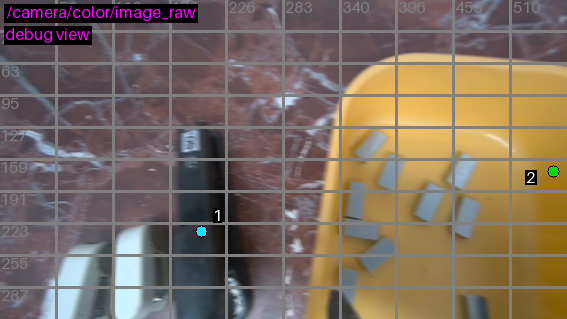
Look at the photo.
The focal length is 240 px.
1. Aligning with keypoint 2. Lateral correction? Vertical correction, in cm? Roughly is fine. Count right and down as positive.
[19, -1]
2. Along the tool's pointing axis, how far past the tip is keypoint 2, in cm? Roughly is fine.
8
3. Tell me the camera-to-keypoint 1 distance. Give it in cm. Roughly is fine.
16
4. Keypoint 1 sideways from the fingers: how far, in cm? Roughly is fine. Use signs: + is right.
-5
